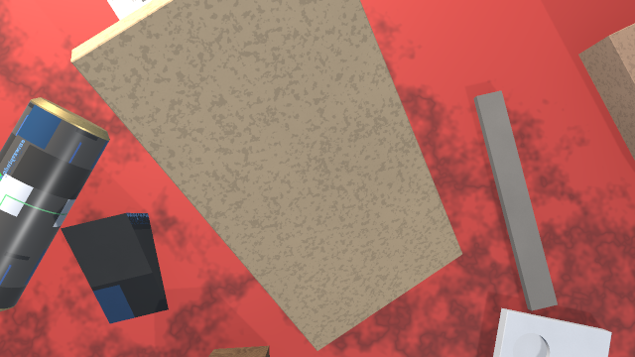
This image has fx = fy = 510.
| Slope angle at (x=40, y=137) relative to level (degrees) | 4 |
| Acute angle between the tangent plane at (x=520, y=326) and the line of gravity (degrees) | 90 |
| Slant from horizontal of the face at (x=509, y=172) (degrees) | 0 |
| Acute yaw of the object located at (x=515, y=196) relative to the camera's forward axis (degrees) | 18 |
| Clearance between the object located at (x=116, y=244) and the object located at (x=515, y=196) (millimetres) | 245 |
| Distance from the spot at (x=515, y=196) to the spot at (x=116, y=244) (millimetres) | 271 |
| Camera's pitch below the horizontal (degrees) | 85 |
